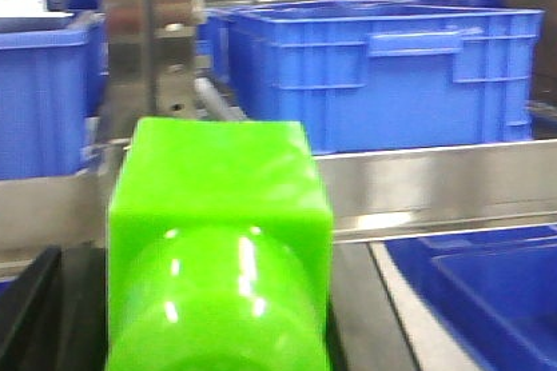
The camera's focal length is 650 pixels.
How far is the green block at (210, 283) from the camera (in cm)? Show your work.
Physical span ≈ 3.1 cm
Edge pixels: (106, 283), (328, 285)
Span in pixels = √((328 − 106)² + (285 − 283)²) = 222 px
Distance = focal length × physical span ÷ span in pixels = 650 × 3.1 ÷ 222 = 9.1 cm
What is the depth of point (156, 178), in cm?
9.6
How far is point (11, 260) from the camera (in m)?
0.66
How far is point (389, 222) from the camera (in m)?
0.79
